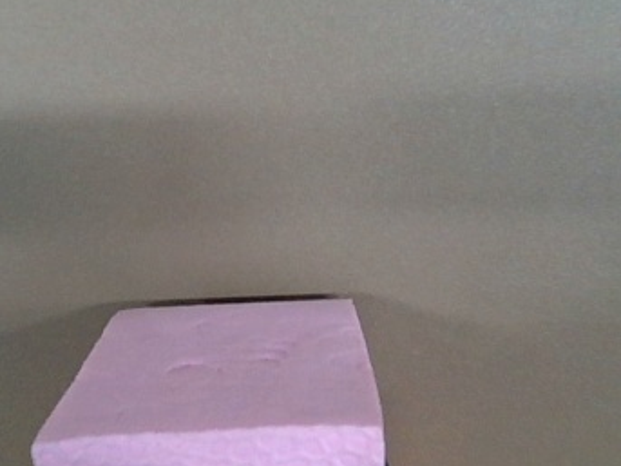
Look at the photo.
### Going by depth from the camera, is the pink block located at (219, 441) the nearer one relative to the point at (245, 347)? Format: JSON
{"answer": true}

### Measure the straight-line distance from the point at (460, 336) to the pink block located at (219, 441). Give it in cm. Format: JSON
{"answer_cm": 9.3}

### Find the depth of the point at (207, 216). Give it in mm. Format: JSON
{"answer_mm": 177}

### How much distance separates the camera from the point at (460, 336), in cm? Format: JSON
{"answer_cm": 18.7}

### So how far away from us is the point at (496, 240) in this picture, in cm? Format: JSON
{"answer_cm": 17.9}

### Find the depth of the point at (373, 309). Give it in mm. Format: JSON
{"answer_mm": 184}

